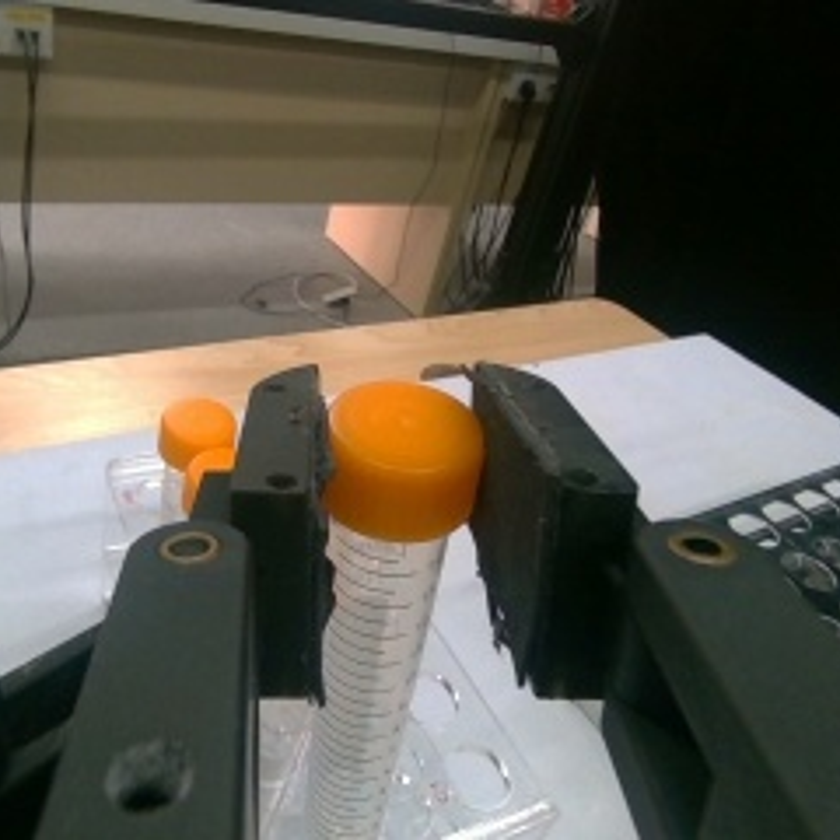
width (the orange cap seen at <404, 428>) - 2 centimetres
